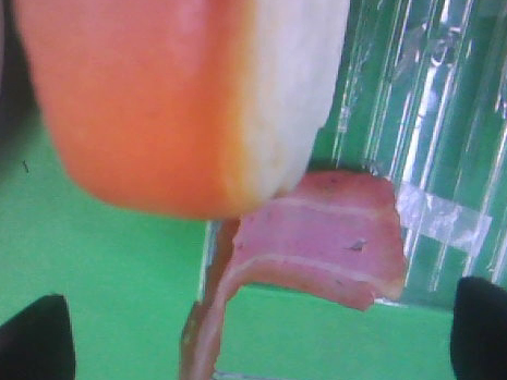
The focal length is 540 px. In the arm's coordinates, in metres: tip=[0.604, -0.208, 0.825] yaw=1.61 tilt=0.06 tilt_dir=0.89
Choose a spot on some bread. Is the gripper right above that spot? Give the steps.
Bread: at (183, 57)
Going straight down, the gripper lands at: (241, 209)
Gap right in the picture ≈ -0.010 m
Gap up in the picture ≈ 0.067 m
Picture right, in the arm's axes = (cos(yaw), sin(yaw)) = (cos(1.61), sin(1.61)) = (-0.039, 0.999)
Picture up, in the arm's axes = (-sin(yaw), cos(yaw)) = (-0.999, -0.039)
Move = gap right * picture right + gap up * picture up = -0.010 * (-0.039, 0.999) + 0.067 * (-0.999, -0.039) = (-0.067, -0.013) m
Target = tip + move = (0.604, -0.208) + (-0.067, -0.013) = (0.537, -0.221) m
Distance to move = sqrt((-0.067)^2 + (-0.013)^2) = 0.068 m
Lined up (within 0.02 m)? 0.068 >= 0.02, so no
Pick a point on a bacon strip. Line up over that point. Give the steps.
Bacon strip: at (324, 241)
Going straight down, the gripper lands at: (241, 209)
Gap right in the picture ≈ 0.029 m
Gap up in the picture ≈ -0.017 m
Picture right, in the arm's axes = (cos(yaw), sin(yaw)) = (cos(1.61), sin(1.61)) = (-0.039, 0.999)
Picture up, in the arm's axes = (-sin(yaw), cos(yaw)) = (-0.999, -0.039)
Move = gap right * picture right + gap up * picture up = 0.029 * (-0.039, 0.999) + (-0.017) * (-0.999, -0.039) = (0.016, 0.030) m
Target = tip + move = (0.604, -0.208) + (0.016, 0.030) = (0.620, -0.178) m
Distance to move = sqrt(0.016^2 + 0.030^2) = 0.034 m
Lined up before the move (within 0.02 m)? 0.034 >= 0.02, so no
